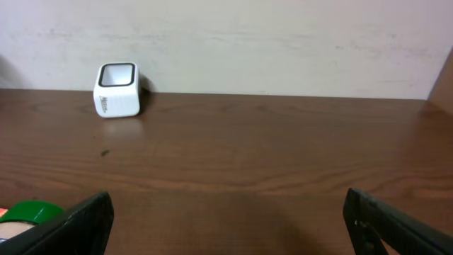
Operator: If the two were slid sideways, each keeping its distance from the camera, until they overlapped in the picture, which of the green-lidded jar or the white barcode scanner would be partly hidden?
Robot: The white barcode scanner
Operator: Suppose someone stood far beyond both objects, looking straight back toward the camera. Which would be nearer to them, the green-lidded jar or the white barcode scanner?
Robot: The white barcode scanner
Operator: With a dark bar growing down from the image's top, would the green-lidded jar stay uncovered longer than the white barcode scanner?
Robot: Yes
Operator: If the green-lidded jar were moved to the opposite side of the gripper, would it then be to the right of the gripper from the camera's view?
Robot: Yes
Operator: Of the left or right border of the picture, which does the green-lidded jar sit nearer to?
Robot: Left
